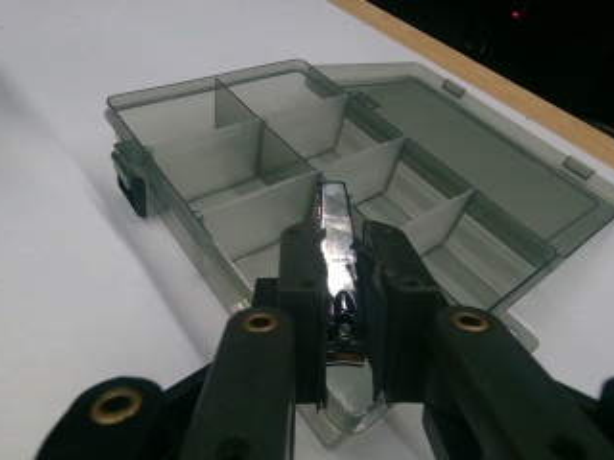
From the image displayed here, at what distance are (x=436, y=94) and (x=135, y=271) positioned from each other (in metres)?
0.281

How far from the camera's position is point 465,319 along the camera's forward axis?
0.072 metres

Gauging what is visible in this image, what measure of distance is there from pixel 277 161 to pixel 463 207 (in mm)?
100

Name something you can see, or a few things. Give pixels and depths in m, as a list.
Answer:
- box (212, 152): 0.217 m

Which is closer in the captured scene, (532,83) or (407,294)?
(407,294)

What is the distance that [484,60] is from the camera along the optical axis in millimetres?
1774

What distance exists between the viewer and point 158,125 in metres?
0.237

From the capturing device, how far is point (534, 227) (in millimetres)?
259

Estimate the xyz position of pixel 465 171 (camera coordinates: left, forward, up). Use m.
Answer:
(-0.110, 0.290, 0.041)

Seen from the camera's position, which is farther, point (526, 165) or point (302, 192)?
point (526, 165)

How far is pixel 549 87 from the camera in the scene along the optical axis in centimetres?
152.9

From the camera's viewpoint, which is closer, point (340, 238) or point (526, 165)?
point (340, 238)

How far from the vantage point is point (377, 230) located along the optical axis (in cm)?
10.3

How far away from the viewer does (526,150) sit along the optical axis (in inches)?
12.55

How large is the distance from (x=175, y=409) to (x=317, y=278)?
0.033m

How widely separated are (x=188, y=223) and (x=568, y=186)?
0.266 meters

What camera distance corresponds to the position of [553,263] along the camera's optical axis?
185mm

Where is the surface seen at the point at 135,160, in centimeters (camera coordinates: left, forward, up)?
(8.0, 19.4, 3.3)
